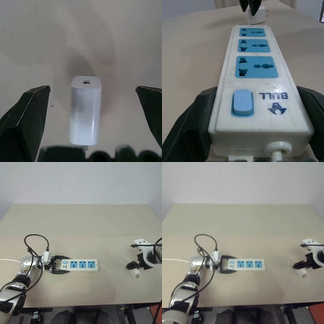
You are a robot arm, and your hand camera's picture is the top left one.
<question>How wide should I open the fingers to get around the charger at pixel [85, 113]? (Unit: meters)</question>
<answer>0.022</answer>
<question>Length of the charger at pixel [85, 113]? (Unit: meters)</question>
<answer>0.057</answer>
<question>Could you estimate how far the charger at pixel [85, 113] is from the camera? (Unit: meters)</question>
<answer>0.103</answer>
